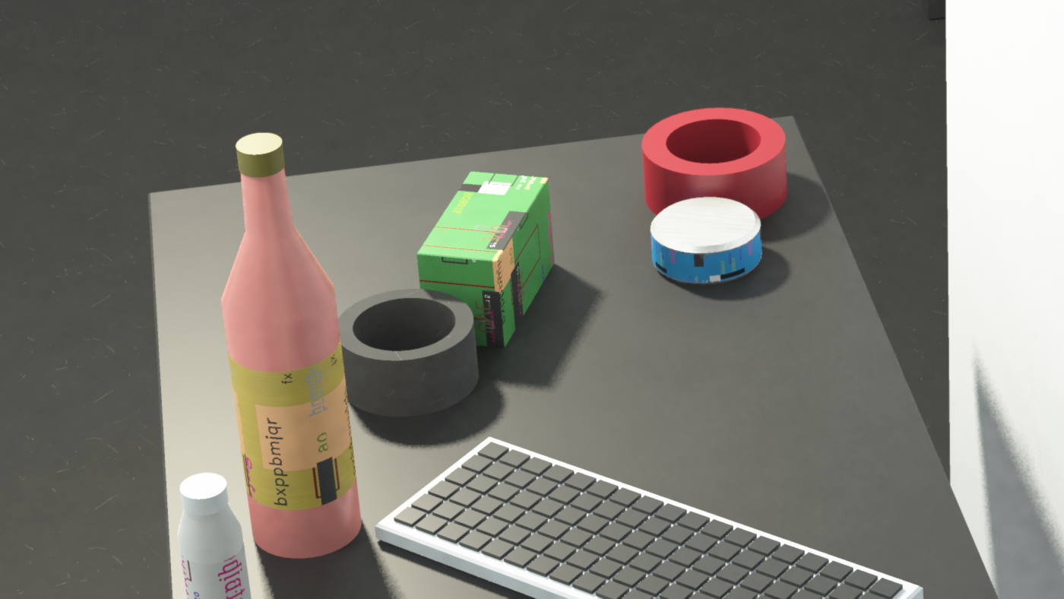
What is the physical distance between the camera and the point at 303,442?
2.271 meters

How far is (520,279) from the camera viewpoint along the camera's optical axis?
100.83 inches

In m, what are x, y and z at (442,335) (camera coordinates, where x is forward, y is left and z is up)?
(2.522, 0.067, -0.027)

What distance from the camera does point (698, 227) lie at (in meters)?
2.605

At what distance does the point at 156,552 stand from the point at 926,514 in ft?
4.264

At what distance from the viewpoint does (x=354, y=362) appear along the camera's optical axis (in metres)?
2.458

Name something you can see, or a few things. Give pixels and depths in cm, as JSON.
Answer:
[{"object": "box", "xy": [492, 251], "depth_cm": 251.2}]

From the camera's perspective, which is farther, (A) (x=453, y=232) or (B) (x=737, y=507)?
(A) (x=453, y=232)

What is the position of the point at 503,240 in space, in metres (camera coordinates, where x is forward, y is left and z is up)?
(2.524, 0.021, 0.044)

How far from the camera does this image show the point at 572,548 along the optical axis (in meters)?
2.275

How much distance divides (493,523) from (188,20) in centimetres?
230.9

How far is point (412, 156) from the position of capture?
4134mm

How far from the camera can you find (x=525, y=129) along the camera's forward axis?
4.174 metres

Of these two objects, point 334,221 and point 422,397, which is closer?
point 422,397

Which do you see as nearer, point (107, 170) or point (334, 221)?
point (334, 221)

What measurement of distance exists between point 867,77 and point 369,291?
1716 mm

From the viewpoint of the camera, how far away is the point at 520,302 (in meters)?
2.565

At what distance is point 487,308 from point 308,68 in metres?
1.884
